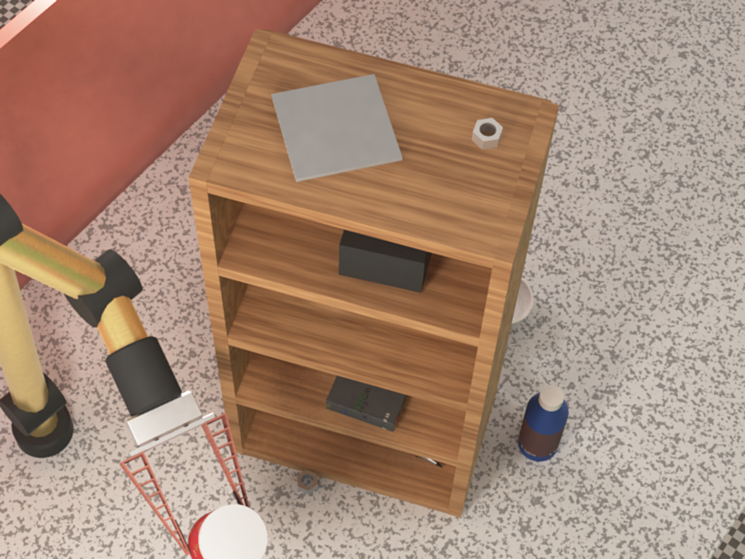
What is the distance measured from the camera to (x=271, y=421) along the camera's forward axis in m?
1.889

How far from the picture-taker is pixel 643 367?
1.962 metres

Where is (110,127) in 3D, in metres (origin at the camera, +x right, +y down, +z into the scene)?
(-0.368, -0.213, 2.005)

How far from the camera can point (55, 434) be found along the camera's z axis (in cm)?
185.3

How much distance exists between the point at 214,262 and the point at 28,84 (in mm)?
472

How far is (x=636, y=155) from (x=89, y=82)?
817mm

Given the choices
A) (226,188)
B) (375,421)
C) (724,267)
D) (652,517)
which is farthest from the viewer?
(724,267)

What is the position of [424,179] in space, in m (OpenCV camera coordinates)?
(0.049, -0.095, 1.349)

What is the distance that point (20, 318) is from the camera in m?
1.560

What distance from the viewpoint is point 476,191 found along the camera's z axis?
4.408 ft

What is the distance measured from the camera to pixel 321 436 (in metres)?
1.879

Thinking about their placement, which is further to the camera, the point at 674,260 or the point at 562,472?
the point at 674,260

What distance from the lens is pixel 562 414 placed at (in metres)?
1.799

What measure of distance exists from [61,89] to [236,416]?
1.587 feet

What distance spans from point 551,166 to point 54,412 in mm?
816

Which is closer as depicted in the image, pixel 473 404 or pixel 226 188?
pixel 226 188

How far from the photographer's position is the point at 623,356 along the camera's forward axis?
6.465ft

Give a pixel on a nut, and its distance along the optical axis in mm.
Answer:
(310, 476), 1860 mm
